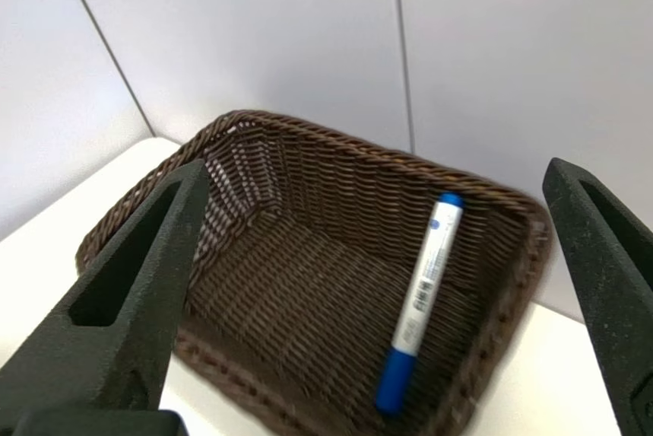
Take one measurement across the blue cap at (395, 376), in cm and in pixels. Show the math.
Actual size ≈ 4.2 cm
Edge pixels: (385, 414), (403, 352)
Size in the image = sqrt((403 - 385)^2 + (414 - 352)^2) = 65 px
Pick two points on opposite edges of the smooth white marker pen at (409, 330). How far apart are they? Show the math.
Actual size ≈ 14.9 cm
Edge pixels: (384, 413), (453, 193)
Size in the image = sqrt((453 - 384)^2 + (413 - 193)^2) = 231 px
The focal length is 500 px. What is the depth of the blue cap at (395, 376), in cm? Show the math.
Depth = focal length * actual size / size in the image = 500 * 4.2 / 65 = 32.3 cm
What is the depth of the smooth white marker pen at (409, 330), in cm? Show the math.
Depth = focal length * actual size / size in the image = 500 * 14.9 / 231 = 32.3 cm
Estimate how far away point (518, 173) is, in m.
0.305
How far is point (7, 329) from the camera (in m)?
0.447
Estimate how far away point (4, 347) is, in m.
0.433
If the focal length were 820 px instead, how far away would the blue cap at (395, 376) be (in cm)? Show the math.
Depth = focal length * actual size / size in the image = 820 * 4.2 / 65 = 53.0 cm
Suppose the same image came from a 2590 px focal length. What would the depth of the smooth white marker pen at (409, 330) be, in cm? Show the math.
Depth = focal length * actual size / size in the image = 2590 * 14.9 / 231 = 167.1 cm
